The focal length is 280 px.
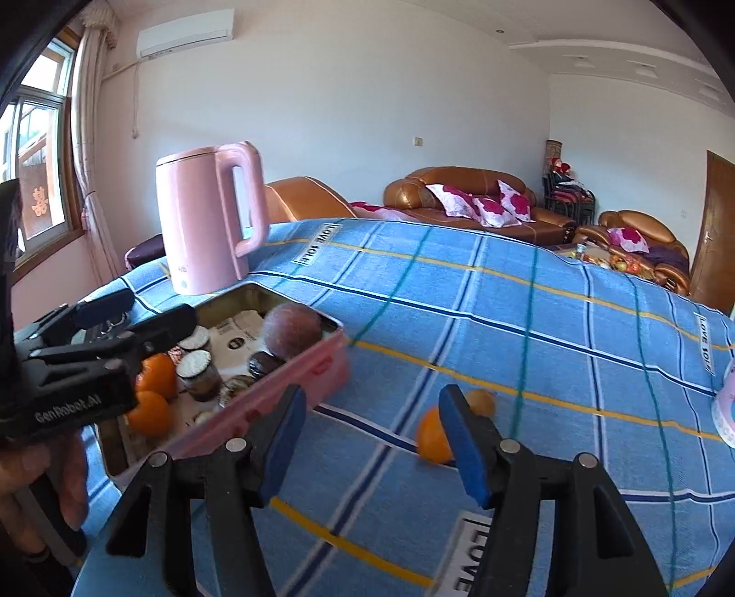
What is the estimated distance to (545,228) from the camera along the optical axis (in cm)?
238.1

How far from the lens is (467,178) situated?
2461 mm

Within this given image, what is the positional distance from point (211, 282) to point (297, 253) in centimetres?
14.0

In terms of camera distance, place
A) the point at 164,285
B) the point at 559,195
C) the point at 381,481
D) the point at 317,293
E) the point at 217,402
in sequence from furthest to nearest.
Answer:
the point at 559,195
the point at 164,285
the point at 317,293
the point at 217,402
the point at 381,481

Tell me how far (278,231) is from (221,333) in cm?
28.0

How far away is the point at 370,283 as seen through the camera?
0.343m

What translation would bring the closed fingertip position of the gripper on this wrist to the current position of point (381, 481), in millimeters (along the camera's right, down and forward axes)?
(5, 61, 17)

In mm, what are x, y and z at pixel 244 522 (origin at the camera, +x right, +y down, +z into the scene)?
(-28, 45, 45)

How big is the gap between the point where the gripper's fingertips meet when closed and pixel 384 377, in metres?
0.096

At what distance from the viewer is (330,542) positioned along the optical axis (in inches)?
4.45

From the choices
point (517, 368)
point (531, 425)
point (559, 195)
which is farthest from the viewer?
point (559, 195)

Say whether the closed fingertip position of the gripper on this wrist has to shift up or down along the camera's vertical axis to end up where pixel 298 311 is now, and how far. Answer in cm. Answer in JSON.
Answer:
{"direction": "up", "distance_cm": 4.0}

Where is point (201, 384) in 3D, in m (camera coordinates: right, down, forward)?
(-0.132, 0.054, 0.188)

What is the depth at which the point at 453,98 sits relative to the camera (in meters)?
2.228

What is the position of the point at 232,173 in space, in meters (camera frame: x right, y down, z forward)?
(-0.198, -0.204, 0.332)

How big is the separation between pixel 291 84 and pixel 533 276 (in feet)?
7.824

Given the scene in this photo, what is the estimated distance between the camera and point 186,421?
6.94 inches

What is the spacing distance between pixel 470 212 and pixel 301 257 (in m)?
2.013

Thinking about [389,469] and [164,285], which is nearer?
[389,469]

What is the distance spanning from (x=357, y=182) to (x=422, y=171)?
645 millimetres

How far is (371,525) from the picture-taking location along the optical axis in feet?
0.400

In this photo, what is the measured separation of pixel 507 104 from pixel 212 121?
10.808ft

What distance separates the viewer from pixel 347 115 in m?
1.954

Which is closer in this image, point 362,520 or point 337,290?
point 362,520

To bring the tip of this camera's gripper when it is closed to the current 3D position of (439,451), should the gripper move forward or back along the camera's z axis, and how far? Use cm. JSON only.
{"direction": "forward", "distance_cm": 1.9}

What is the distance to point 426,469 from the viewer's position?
15.2cm
